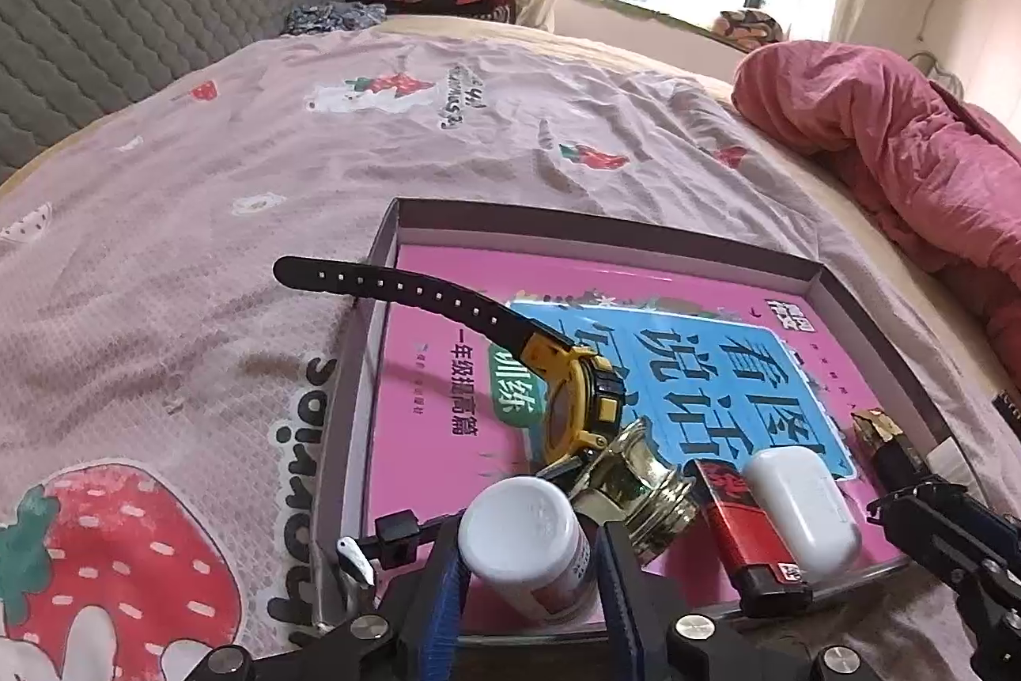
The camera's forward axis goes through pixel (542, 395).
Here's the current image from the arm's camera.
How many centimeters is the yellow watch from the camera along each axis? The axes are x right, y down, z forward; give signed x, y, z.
(1.4, -0.5, 15.2)
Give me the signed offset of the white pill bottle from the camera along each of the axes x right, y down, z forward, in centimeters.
(-0.2, 3.0, 10.2)
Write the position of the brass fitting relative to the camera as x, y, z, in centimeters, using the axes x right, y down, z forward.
(2.8, 2.3, 13.6)
